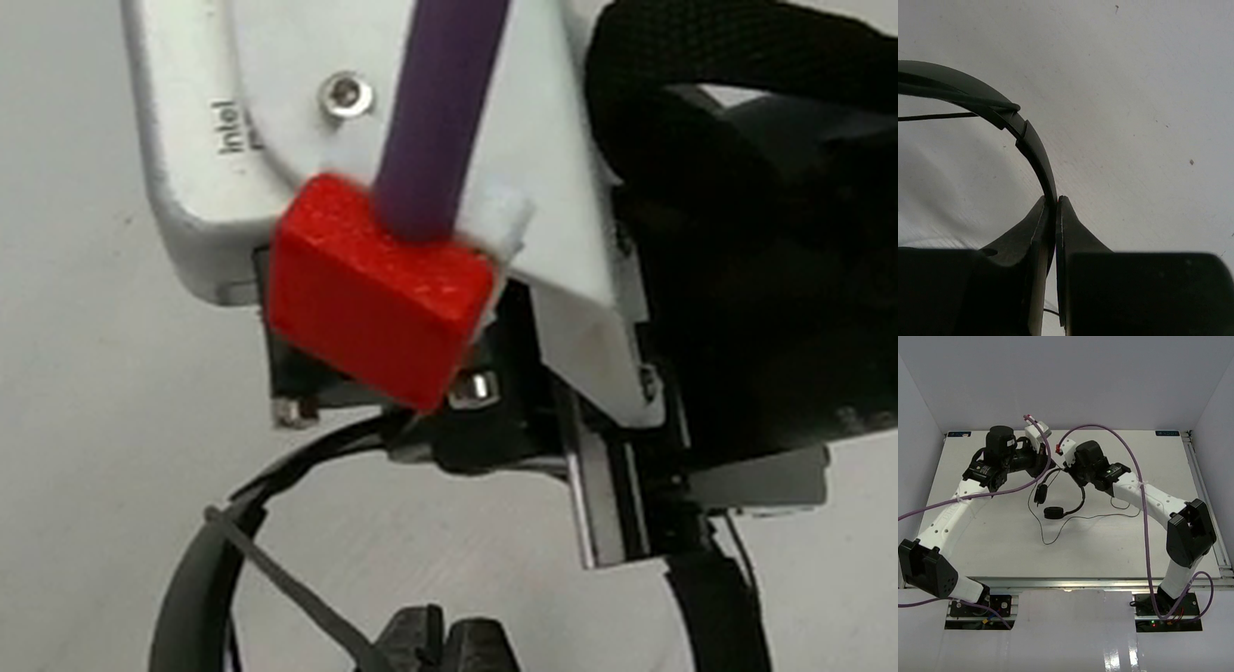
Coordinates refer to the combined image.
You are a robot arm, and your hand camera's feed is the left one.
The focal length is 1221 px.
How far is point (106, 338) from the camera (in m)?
0.46
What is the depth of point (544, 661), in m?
0.44
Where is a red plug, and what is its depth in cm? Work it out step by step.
Position in the image: (379, 286)
Edges: (274, 239), (470, 344)
Apparent span = √((470 − 274)² + (344 − 239)²) = 222 px
Real span ≈ 1.8 cm
Distance from the camera = focal length × real span / apparent span = 1221 × 1.8 / 222 = 9.9 cm
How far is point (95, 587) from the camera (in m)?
0.43
